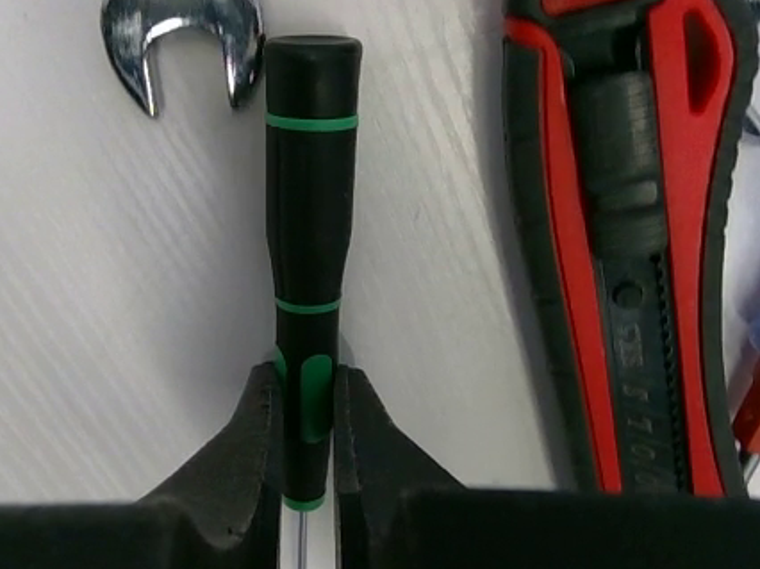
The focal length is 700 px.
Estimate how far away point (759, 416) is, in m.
0.141
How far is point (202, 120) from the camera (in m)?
0.129
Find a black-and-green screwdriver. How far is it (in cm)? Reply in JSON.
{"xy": [313, 68], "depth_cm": 10.6}
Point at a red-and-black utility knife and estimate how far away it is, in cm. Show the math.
Location: (630, 32)
Edge pixels: (512, 192), (726, 198)
Apparent size = √((726 - 512)² + (198 - 192)²) = 214 px
True size ≈ 3.5 cm
Depth = focal length × true size / apparent size = 700 × 3.5 / 214 = 11.4 cm
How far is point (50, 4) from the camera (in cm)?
12.2
